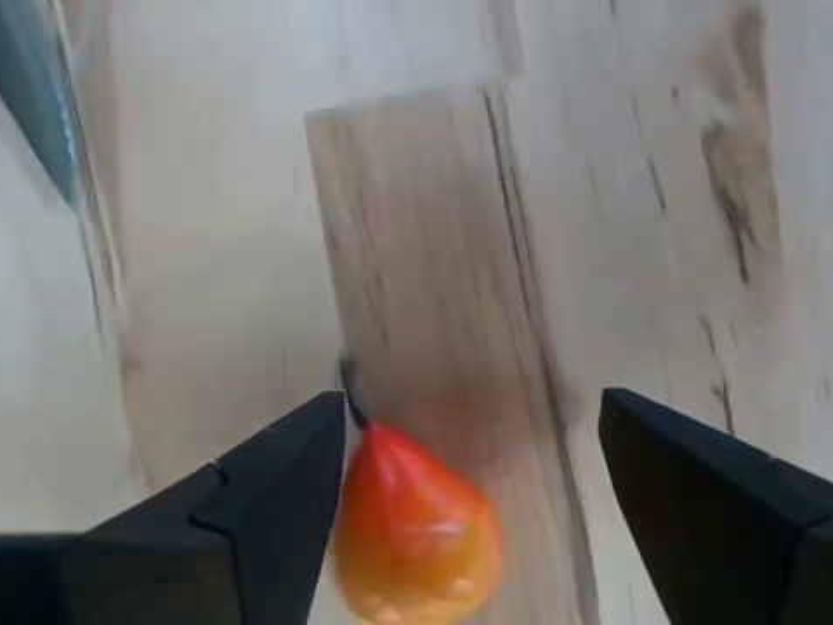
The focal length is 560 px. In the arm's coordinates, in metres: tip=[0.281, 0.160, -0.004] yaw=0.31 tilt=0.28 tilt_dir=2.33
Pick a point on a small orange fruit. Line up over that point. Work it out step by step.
Small orange fruit: pixel (405, 525)
Where the gripper would land: (483, 403)
Error right in the picture ≈ -0.012 m
Error up in the picture ≈ -0.016 m
Picture right, in the arm's axes = (cos(yaw), sin(yaw)) = (cos(0.31), sin(0.31)) = (0.952, 0.305)
Picture up, in the arm's axes = (-sin(yaw), cos(yaw)) = (-0.305, 0.952)
Move = error right × picture right + error up × picture up = -0.012 × (0.952, 0.305) + (-0.016) × (-0.305, 0.952) = (-0.007, -0.019) m
Goal = tip + move = (0.281, 0.160) + (-0.007, -0.019) = (0.274, 0.141) m
Length of the move = √((-0.007)² + (-0.019)²) = 0.02025 m
Lined up to begin with (within 0.02 m)? 0.02025 ≥ 0.02, so no
